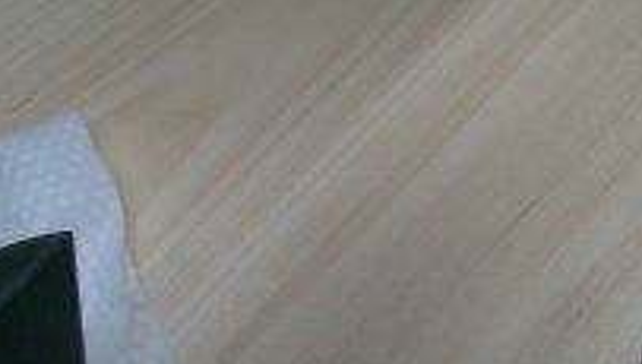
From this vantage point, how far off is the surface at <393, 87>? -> about 17.7 centimeters
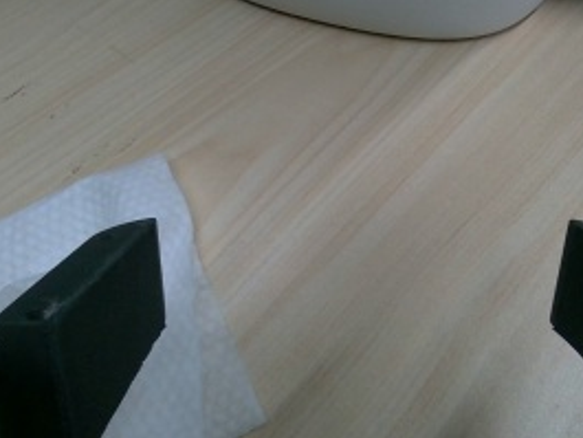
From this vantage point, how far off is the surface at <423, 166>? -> about 16.7 centimeters
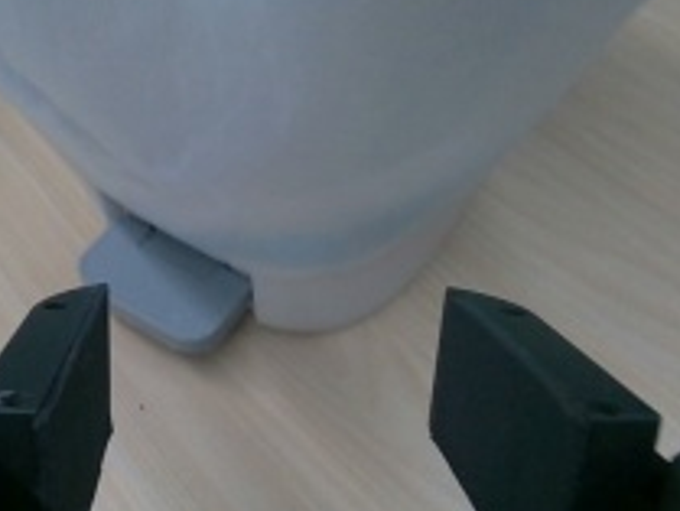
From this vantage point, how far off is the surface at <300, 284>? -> about 26.3 centimeters
